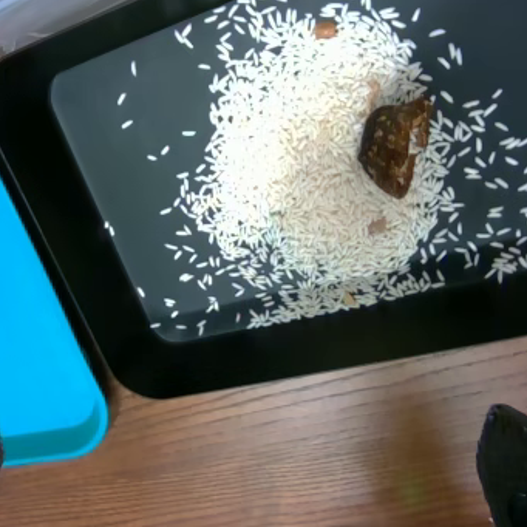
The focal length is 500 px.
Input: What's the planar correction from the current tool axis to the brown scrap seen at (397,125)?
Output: The in-plane displacement from the gripper axis to the brown scrap seen at (397,125) amounts to 0.068 metres to the right and 0.029 metres up.
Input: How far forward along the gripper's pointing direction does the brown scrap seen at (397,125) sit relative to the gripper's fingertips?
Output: The brown scrap seen at (397,125) is 0.144 metres ahead.
